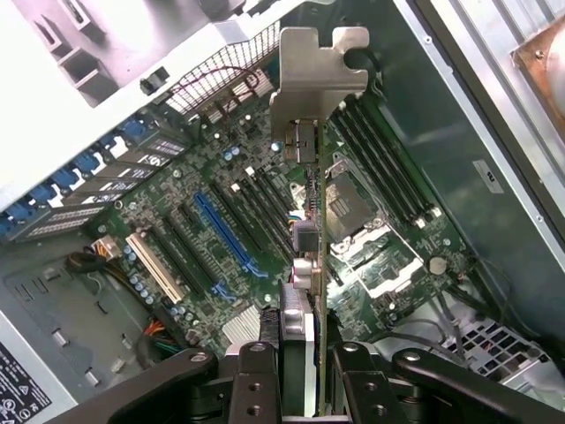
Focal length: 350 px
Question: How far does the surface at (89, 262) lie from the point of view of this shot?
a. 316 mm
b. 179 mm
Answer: a

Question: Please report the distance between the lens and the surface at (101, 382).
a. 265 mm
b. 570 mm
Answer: a

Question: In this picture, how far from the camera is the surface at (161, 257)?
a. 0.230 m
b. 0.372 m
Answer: b

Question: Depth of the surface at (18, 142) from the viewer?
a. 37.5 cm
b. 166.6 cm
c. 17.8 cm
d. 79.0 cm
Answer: a

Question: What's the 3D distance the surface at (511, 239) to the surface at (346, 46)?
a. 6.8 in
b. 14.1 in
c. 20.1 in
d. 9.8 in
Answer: d

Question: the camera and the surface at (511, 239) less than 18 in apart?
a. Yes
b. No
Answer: a

